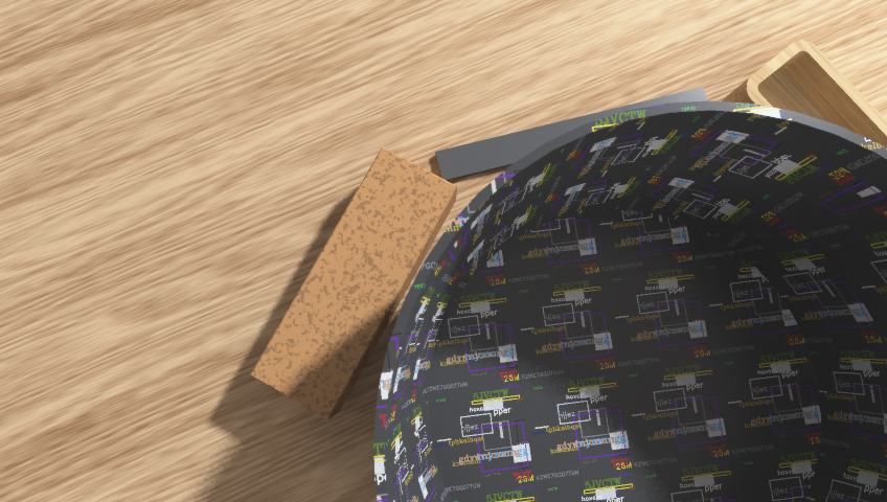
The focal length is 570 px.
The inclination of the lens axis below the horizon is 82°.
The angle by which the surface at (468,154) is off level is 0°.
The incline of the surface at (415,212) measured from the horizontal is 0°.
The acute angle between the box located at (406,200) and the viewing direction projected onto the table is 28°.
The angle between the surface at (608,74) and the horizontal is 0°.
